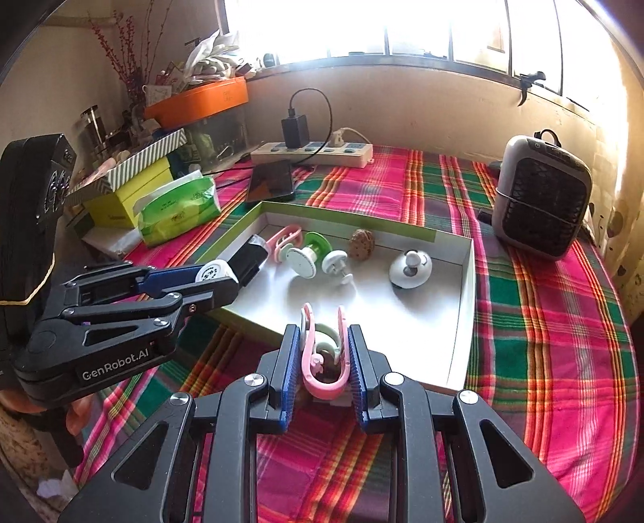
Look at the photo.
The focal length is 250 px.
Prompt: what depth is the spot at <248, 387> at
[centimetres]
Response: 7.5cm

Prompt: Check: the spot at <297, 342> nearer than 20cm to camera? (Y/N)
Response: Y

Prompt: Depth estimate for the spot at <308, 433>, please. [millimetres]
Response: 139mm

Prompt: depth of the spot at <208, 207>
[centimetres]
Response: 32.6cm

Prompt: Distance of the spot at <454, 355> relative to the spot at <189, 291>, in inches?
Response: 7.3in

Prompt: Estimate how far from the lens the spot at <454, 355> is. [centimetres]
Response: 15.8cm

